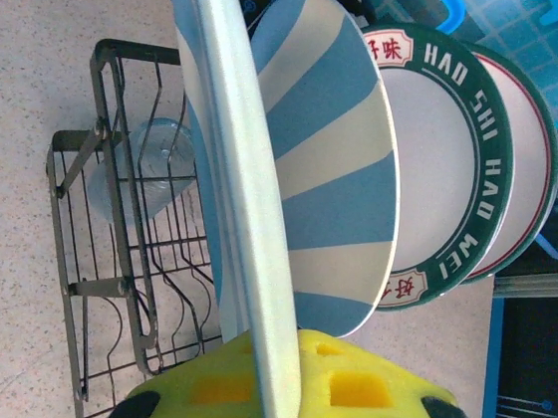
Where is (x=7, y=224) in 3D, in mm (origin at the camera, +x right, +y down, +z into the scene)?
(-278, 16, 396)

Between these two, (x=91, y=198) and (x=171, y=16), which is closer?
(x=91, y=198)

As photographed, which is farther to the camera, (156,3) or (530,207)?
(156,3)

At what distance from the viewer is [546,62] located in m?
0.47

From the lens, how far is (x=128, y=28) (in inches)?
20.28

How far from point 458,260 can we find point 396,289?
0.166 feet

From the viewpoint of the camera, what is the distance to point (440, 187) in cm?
24.8

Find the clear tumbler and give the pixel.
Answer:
(153, 165)

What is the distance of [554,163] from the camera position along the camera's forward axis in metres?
0.25

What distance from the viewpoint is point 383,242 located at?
0.16 m

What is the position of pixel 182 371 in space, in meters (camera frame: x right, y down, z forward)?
(-0.017, 0.030, 0.070)

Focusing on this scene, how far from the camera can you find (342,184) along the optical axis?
0.18 meters

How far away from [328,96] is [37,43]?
1.395 ft

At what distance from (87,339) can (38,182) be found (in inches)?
7.00

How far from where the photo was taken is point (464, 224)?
9.16 inches

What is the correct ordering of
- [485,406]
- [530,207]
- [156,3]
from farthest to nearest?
1. [485,406]
2. [156,3]
3. [530,207]

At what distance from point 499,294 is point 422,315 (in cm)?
32.7

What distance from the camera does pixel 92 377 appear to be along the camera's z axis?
0.41 meters
